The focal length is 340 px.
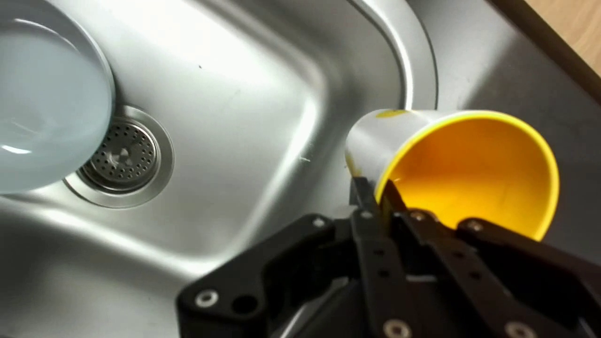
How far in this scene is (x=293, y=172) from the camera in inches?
17.00

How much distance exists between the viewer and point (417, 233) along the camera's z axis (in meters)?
0.117

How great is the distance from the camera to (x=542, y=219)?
0.164 meters

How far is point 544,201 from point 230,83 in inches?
12.74

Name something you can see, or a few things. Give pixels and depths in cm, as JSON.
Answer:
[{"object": "dish", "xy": [50, 93], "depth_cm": 34.7}, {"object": "tilted mug", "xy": [453, 162], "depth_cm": 20.8}]

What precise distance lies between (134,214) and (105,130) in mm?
113

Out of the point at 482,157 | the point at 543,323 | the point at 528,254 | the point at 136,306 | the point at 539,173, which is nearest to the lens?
the point at 543,323

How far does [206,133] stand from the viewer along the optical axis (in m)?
0.403

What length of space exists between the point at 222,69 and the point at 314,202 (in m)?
0.183

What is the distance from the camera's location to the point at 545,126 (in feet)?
1.114

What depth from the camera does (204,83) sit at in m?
0.386

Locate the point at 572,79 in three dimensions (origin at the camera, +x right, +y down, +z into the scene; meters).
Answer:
(0.258, -0.087, 0.331)

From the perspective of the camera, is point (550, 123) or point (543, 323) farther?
point (550, 123)

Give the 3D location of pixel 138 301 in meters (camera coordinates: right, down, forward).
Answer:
(-0.181, 0.145, 0.379)

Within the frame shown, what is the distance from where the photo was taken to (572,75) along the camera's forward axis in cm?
33.0

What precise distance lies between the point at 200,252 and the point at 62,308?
0.486 ft

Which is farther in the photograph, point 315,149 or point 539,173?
point 315,149

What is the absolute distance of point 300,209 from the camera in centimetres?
41.7
